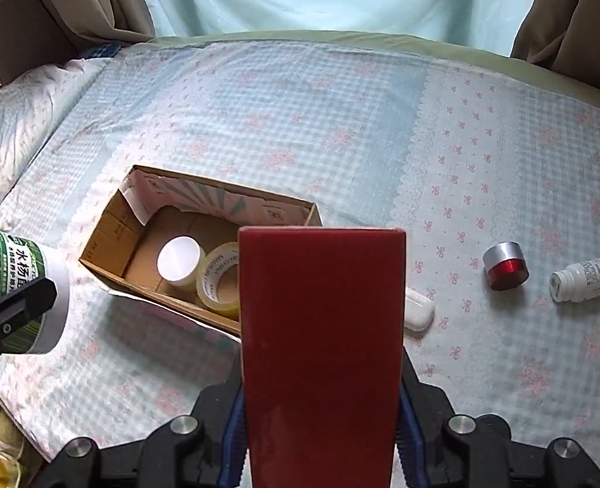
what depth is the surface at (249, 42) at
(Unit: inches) about 31.3 inches
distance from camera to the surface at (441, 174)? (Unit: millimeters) about 508 millimeters
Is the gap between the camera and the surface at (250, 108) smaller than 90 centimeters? yes
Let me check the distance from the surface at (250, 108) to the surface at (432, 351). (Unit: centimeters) about 54.2 centimeters
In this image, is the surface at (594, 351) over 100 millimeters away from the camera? yes
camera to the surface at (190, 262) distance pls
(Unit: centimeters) about 48.1 centimeters
